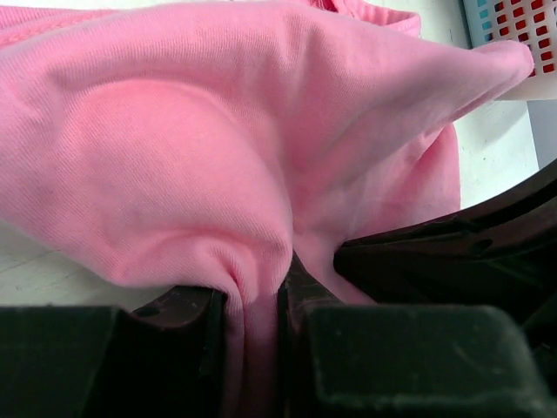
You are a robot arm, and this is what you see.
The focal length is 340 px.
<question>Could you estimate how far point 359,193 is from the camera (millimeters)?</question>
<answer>176 mm or so.</answer>
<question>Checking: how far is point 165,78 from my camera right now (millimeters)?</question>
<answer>Maybe 104 mm.</answer>
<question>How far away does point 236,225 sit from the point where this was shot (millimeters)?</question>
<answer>It's about 99 mm away.</answer>
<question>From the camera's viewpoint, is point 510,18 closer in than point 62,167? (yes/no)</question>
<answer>No</answer>
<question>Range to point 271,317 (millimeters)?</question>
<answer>The camera is 99 mm from point 271,317.</answer>
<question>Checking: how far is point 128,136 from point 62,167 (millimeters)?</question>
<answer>Estimated: 19 mm.</answer>
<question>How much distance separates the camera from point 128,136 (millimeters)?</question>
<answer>It's about 92 mm away.</answer>
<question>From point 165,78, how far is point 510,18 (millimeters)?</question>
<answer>My estimate is 336 mm.</answer>
